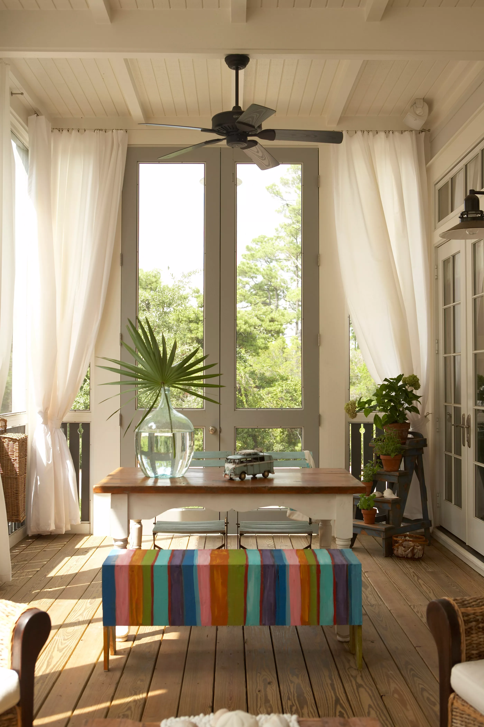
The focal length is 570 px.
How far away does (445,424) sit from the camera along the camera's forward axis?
4711mm

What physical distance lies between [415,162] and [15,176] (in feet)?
10.6

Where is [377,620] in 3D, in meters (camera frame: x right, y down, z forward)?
(0.74, 1.39, 3.11)

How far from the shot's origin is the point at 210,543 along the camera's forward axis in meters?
4.59

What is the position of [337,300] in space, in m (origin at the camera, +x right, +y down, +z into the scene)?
(0.83, -0.55, 5.00)

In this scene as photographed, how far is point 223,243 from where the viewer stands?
16.3 ft

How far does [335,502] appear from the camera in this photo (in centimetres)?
284

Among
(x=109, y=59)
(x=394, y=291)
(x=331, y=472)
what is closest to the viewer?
(x=331, y=472)

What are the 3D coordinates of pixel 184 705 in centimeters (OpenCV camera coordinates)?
(-23, 136, 229)

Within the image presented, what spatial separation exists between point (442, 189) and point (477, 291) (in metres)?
1.16

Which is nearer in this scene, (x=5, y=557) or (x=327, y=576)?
(x=327, y=576)

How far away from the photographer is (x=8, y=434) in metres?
4.29

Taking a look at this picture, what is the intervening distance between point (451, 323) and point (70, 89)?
354cm

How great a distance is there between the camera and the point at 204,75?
172 inches

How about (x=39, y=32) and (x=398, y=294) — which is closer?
(x=39, y=32)

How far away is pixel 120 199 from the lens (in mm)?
4941

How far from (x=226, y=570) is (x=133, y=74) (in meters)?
3.64

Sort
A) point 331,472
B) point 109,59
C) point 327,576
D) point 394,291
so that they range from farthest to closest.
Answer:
point 394,291 > point 109,59 > point 331,472 > point 327,576

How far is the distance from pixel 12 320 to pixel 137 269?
1.36 m

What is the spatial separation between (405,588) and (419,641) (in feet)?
2.41

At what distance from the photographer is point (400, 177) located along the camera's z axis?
4.88 meters

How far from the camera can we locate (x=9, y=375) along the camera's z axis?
4.52 m

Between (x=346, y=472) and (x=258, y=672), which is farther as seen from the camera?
(x=346, y=472)
